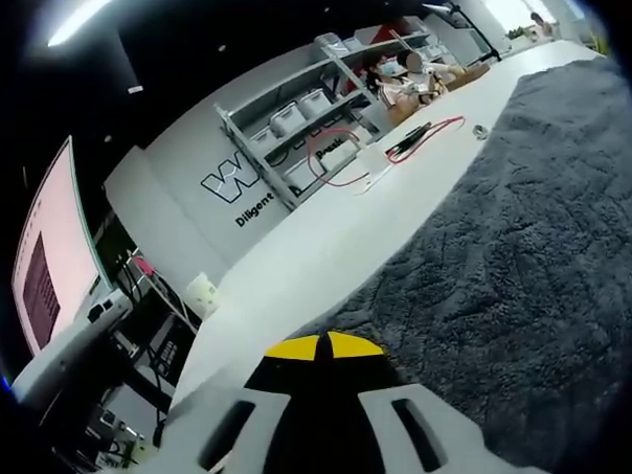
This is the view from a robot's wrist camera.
In this image, the depth of point [337, 59] is roughly 1.78 m.
Point [352, 154] sits 2.35 m from the camera.
The Euclidean distance from point [434, 287] to point [352, 154] measures 2.47 m.
Of the two, point [266, 150] and point [387, 187], the one nearest the camera is point [387, 187].
The vector from point [237, 75] to point [266, 150] has a length of 1.49 m.
The segment joining point [387, 187] and point [337, 59] has a length of 2.33 m.
